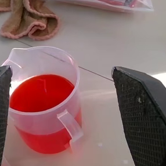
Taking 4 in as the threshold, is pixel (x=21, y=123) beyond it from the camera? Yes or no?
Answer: yes
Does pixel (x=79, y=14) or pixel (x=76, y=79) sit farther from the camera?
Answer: pixel (x=79, y=14)
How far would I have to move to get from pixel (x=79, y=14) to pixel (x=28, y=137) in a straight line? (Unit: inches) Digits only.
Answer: 12.0
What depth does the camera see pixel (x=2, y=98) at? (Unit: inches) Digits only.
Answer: 3.1
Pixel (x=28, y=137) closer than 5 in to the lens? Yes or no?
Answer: no
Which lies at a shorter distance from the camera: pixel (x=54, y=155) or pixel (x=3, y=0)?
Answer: pixel (x=54, y=155)
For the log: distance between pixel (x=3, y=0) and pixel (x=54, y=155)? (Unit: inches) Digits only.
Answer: 14.9
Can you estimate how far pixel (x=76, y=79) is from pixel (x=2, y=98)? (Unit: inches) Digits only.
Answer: 6.7
